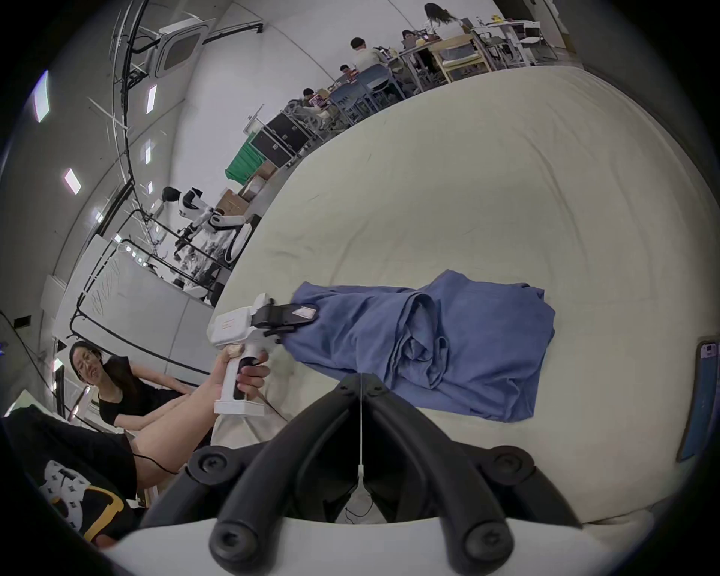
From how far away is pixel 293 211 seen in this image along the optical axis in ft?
2.888

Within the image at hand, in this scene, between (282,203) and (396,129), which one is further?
(282,203)

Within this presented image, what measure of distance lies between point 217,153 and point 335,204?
9430mm

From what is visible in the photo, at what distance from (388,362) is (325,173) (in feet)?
2.980

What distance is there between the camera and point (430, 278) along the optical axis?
1.023 ft

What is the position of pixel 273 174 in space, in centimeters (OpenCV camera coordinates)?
(-296.4, -389.9, 628.2)

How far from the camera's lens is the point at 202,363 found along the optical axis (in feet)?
5.386

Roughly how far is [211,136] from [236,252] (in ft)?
24.843

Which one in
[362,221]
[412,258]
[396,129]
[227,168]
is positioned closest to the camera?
[412,258]

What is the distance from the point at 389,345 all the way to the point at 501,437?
6.95 inches

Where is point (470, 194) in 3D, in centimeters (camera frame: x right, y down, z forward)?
(20.2, -17.2, 33.1)

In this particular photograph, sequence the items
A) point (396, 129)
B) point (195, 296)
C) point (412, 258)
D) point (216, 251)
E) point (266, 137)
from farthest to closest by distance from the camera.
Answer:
point (266, 137), point (216, 251), point (195, 296), point (396, 129), point (412, 258)

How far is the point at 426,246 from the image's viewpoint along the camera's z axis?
0.344m

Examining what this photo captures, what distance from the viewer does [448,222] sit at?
33.5 centimetres

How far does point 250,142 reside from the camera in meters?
4.113

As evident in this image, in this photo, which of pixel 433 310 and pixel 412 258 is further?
pixel 412 258

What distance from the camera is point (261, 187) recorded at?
6.457 m

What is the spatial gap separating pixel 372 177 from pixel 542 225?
481 mm

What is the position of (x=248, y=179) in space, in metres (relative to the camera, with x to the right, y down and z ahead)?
(-4.550, -4.469, 7.213)

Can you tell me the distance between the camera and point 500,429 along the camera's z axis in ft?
0.540

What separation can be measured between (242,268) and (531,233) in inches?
45.72

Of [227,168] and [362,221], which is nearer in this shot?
[362,221]

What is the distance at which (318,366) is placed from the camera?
14.20 inches
